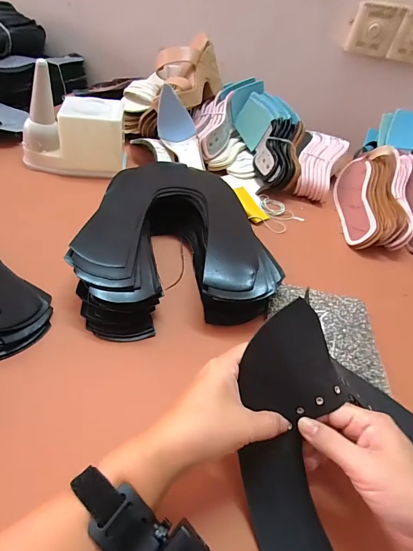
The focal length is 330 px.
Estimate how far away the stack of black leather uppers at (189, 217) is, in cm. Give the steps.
Opposite edges: (65, 260), (275, 260)
Real size: about 29.2 cm
Apparent size = 275 - 65 = 210 px
Distance from the camera = focal length * real size / apparent size = 330 * 29.2 / 210 = 45.9 cm
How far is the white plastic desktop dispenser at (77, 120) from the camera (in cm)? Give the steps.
Opposite edges: (44, 59), (44, 172)
Real size: about 20.7 cm
Apparent size = 172 - 59 = 113 px
Distance from the camera = focal length * real size / apparent size = 330 * 20.7 / 113 = 60.5 cm
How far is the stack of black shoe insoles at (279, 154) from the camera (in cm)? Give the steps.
Opposite edges: (279, 118), (279, 191)
Real size: about 14.4 cm
Apparent size = 191 - 118 = 73 px
Distance from the camera = focal length * real size / apparent size = 330 * 14.4 / 73 = 65.1 cm
